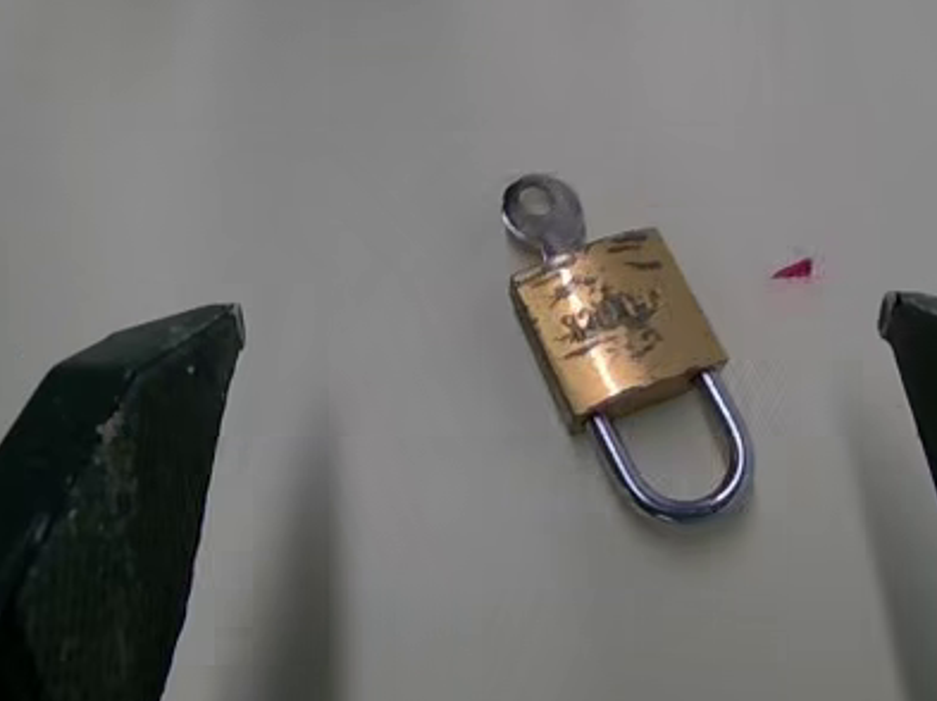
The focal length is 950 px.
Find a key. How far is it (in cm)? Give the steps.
Location: (540, 213)
Opposite edges: (505, 227), (580, 204)
Apparent size = sqrt((580 - 505)^2 + (227 - 204)^2) = 78 px
Actual size: about 1.3 cm
Distance = focal length * actual size / apparent size = 950 * 1.3 / 78 = 15.8 cm
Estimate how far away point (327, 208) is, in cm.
15.4
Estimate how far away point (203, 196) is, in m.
0.157
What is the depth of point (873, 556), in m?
0.122
